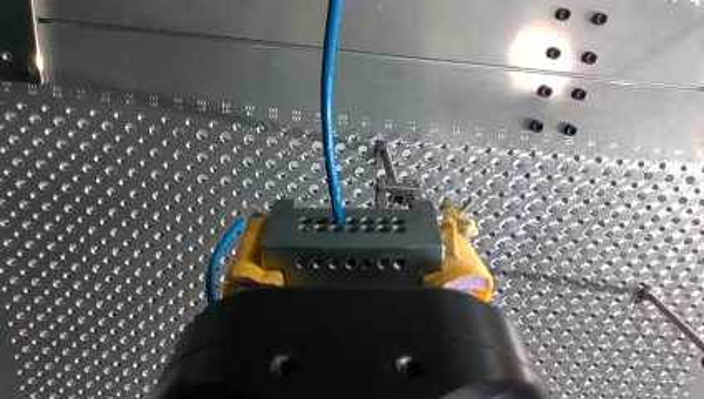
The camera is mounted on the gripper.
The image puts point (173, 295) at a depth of 49.4 centimetres.
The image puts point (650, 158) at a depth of 45.3 centimetres.
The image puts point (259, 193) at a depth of 46.3 centimetres.
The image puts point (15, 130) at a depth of 43.3 centimetres.
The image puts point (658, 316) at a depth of 51.6 centimetres.
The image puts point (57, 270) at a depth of 48.2 centimetres.
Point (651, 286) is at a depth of 50.2 centimetres.
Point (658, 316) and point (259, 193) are 42.2 centimetres apart.
